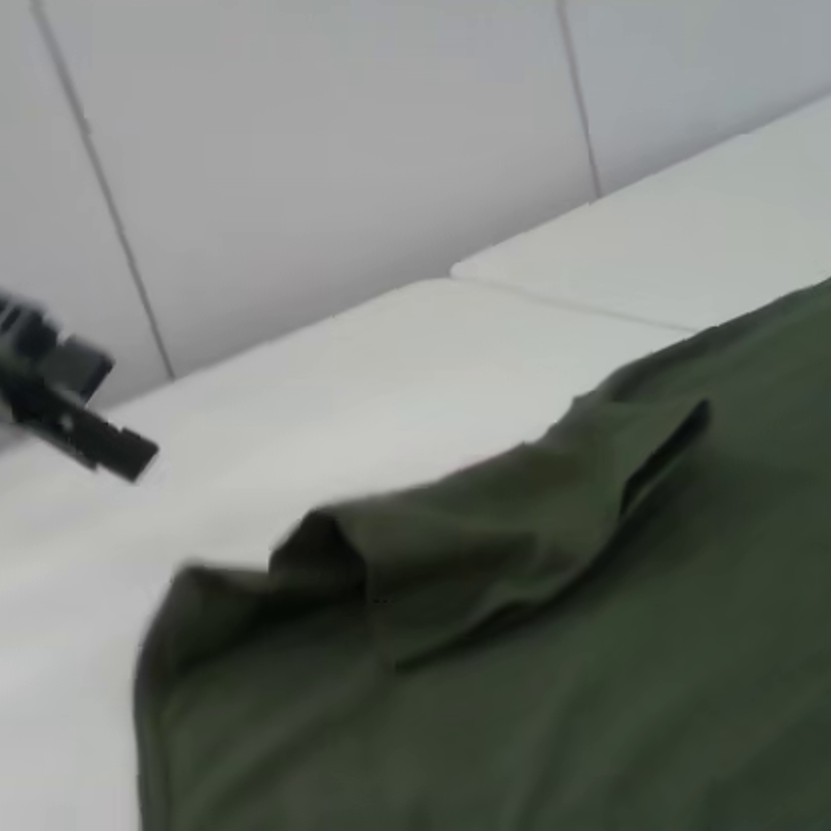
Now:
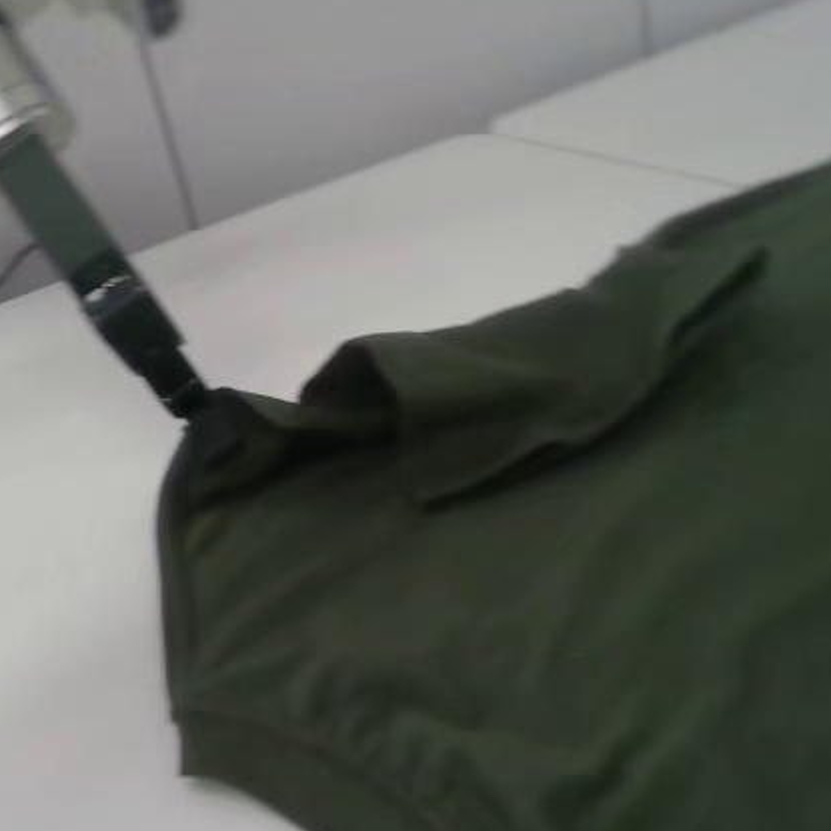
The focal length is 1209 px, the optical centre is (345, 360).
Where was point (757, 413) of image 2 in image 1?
[709, 566]
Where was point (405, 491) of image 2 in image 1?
[375, 652]
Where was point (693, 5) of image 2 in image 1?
[643, 149]
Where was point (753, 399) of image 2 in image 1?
[705, 551]
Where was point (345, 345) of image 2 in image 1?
[311, 513]
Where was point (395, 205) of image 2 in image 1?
[364, 351]
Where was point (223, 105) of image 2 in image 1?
[196, 257]
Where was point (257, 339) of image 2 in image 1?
[231, 492]
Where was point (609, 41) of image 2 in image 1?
[565, 184]
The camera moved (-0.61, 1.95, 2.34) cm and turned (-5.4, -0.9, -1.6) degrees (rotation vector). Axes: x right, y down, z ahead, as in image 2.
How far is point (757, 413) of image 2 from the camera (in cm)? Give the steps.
Same point in image 1: (709, 566)
Lens distortion: small
Corrected for the turn = (709, 566) rotated by (5.4, 0.9, 1.6) degrees = (721, 461)
Shift in y = 461 - 413 = 48 px
Pixels from centre = 461 - 360 = 101 px
Depth = (focal length · move down - pixels from centre · move ahead) / shift = (1209 · 1.95 - 101 · 2.34) / 48 = (2357.55 - 236.34) / 48 = 2121.21 / 48 = 44.2 cm
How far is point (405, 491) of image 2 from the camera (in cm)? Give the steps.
Same point in image 1: (375, 652)
Lens distortion: small
Corrected for the turn = (375, 652) rotated by (5.4, 0.9, 1.6) degrees = (387, 535)
Shift in y = 535 - 491 = 44 px
Pixels from centre = 535 - 360 = 175 px
Depth = (focal length · move down - pixels from centre · move ahead) / shift = (1209 · 1.95 - 175 · 2.34) / 44 = (2357.55 - 409.5) / 44 = 1948.05 / 44 = 44.3 cm
